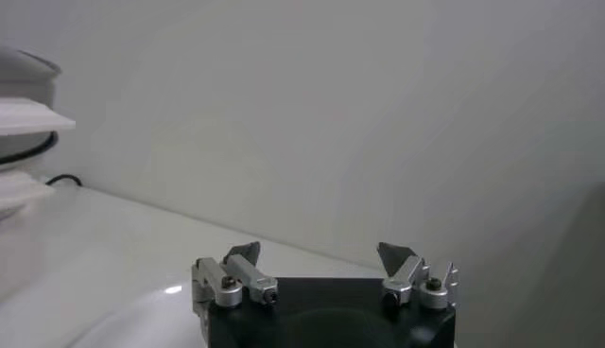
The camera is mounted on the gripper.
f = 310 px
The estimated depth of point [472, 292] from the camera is 58.1 centimetres.
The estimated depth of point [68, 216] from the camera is 46.2 centimetres.
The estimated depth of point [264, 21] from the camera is 47.8 centimetres.
